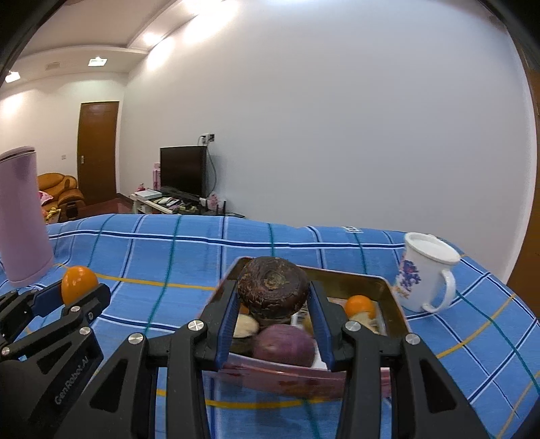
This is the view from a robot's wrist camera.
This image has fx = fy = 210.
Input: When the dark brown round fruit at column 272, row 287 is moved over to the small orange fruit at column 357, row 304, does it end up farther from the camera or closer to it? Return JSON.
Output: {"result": "farther"}
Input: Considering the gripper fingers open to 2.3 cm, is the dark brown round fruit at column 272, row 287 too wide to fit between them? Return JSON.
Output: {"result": true}
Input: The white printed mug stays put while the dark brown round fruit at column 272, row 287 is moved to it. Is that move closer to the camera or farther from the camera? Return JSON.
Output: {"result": "farther"}
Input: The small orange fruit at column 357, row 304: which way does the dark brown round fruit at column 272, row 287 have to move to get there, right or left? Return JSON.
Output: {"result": "right"}
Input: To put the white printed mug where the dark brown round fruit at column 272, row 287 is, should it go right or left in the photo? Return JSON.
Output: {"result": "left"}
